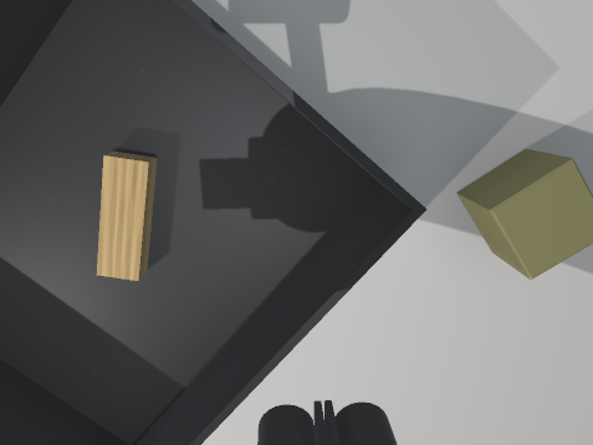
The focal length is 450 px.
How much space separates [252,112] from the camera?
0.870ft

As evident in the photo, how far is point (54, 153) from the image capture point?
0.874ft

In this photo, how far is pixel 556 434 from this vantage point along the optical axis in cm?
33.8

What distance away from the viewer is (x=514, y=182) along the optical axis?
251 mm

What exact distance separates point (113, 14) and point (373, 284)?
0.226 m

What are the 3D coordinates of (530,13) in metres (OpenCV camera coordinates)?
(0.132, -0.119, 0.260)

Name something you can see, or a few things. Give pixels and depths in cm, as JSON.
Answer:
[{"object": "bin", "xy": [21, 213], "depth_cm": 27.5}, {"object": "block", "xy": [126, 215], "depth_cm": 25.9}]

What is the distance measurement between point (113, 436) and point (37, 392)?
6.2cm

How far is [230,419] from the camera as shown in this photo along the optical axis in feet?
1.065

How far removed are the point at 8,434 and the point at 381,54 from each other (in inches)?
12.47

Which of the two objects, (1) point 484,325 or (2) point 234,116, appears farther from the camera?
(1) point 484,325

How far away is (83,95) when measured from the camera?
0.258m

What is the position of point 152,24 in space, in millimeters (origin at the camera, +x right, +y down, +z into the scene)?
(-82, -112, 250)

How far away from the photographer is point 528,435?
33.7 cm

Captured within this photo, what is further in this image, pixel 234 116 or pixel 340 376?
pixel 340 376

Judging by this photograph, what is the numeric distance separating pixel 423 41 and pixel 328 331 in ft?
0.627

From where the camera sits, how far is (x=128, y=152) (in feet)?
0.880
